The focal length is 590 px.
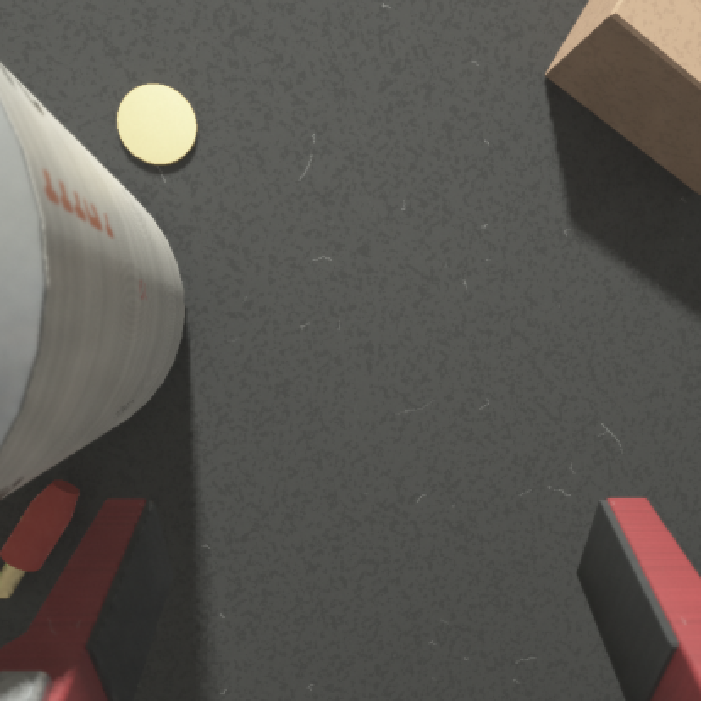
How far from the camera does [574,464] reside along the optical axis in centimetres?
18.2

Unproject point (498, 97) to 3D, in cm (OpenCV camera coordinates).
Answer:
(4.2, -7.2, 17.5)

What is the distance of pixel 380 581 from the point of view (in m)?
0.17

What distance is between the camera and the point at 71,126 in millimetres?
159

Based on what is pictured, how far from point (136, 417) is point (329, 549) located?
67 millimetres

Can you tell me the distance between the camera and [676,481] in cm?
18.7

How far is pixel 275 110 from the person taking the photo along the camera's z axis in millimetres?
166

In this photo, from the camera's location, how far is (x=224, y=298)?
0.543 feet

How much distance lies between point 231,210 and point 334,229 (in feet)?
0.09

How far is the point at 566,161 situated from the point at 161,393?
0.13 meters

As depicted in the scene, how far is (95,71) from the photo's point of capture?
0.16 metres

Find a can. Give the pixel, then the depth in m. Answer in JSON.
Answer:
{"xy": [4, 281], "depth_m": 0.056}

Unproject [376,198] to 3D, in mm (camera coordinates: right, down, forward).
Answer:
(7, -42, 171)

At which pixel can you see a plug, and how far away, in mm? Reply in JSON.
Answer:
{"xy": [34, 535], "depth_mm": 150}

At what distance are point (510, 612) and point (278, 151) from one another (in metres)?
0.15

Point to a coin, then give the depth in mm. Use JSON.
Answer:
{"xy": [156, 124], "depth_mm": 160}

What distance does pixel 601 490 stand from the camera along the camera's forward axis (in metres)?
0.18
